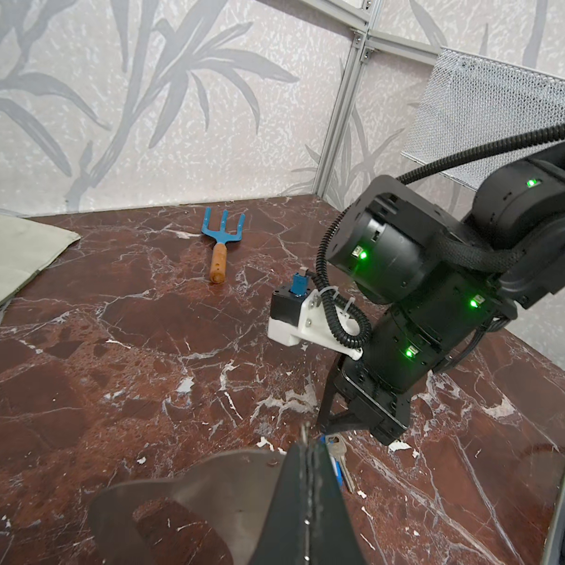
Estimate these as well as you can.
Relative to the jaws, the side-to-side position of the key at (x=339, y=448) is 3.3 centimetres right.
The forward distance from the fingertips along the gripper's axis to the key at (x=339, y=448) is 16.2 centimetres.
